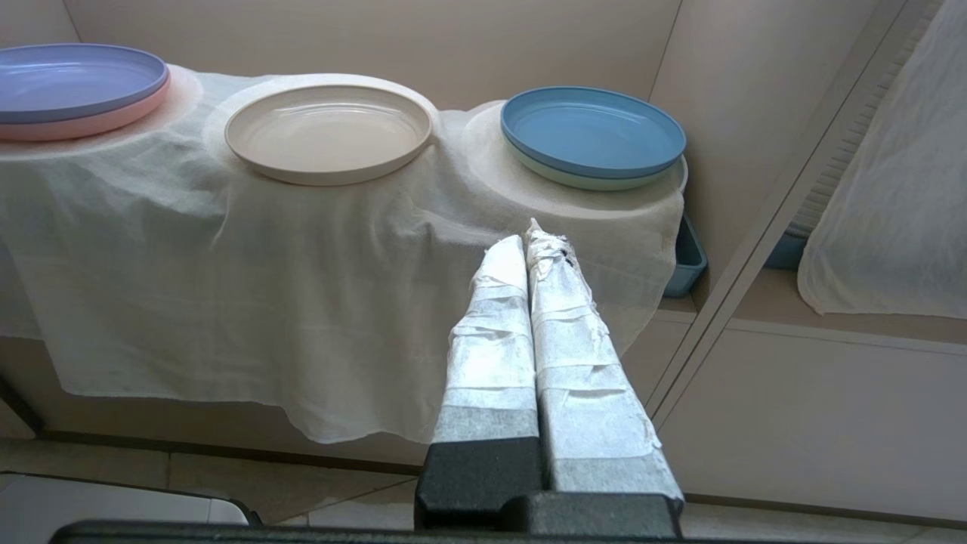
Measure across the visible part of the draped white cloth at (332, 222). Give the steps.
True size ≈ 40.3 cm
Edge pixels: (298, 428), (358, 76)
Apparent size = √((358 - 298)² + (428 - 76)²) = 357 px
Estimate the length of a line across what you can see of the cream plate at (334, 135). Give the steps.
True size ≈ 19.8 cm
Edge pixels: (225, 135), (430, 135)
Apparent size = 430 - 225 = 205 px
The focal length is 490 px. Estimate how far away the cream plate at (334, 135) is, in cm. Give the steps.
Depth = focal length × true size / apparent size = 490 × 19.8 / 205 = 47.3 cm
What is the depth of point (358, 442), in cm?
68.0
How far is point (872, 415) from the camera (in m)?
0.565
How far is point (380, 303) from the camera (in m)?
0.462
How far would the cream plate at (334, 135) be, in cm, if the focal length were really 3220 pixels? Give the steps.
Depth = focal length × true size / apparent size = 3220 × 19.8 / 205 = 311.0 cm
